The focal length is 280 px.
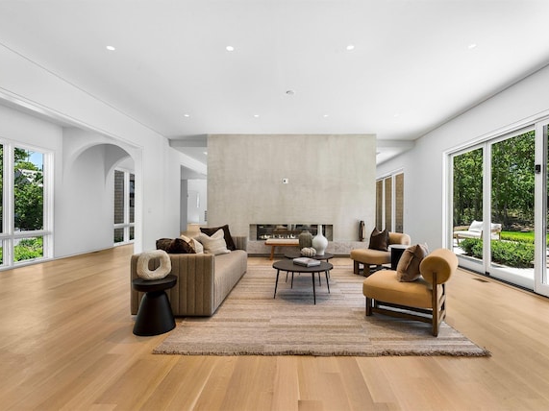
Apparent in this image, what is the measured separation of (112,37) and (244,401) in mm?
3716

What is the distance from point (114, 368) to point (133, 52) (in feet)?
11.0

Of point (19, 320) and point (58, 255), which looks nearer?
point (19, 320)

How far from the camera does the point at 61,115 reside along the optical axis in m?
4.20

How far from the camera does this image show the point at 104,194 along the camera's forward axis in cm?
746

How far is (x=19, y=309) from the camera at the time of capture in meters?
3.25

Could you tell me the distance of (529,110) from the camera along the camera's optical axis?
3637 mm

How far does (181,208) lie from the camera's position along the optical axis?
12.6 metres

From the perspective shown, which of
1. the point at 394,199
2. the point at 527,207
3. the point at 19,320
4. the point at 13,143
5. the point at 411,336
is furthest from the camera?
the point at 394,199

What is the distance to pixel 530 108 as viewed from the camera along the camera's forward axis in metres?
3.62

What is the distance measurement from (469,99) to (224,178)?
5.18m

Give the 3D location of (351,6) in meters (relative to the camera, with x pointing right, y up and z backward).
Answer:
(0.71, 1.83, -2.51)

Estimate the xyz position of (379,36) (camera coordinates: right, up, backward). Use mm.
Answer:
(1128, 1818, -2917)

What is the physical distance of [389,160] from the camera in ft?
30.6

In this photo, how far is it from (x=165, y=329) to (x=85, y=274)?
3188 mm

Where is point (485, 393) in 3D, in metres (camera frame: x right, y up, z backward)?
(1.34, -1.19, -1.70)

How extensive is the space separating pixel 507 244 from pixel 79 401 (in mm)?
5606

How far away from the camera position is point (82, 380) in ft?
6.30

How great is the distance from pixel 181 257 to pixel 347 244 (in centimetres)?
463

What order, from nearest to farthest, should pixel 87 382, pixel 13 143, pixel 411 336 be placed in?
1. pixel 87 382
2. pixel 411 336
3. pixel 13 143

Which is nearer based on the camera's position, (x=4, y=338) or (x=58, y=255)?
(x=4, y=338)

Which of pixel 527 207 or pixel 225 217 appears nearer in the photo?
pixel 527 207

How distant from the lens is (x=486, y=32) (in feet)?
9.08
